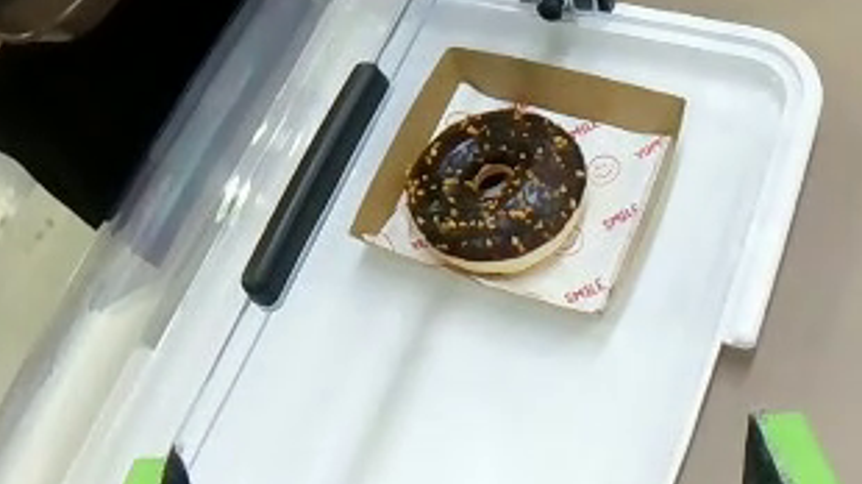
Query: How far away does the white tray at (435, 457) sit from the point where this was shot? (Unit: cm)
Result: 46.9 cm.
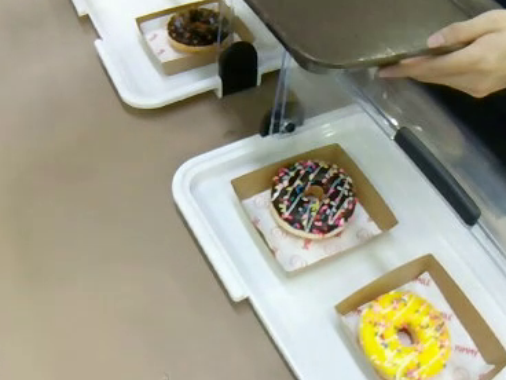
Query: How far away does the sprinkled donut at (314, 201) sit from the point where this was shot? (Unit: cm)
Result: 52.6 cm.
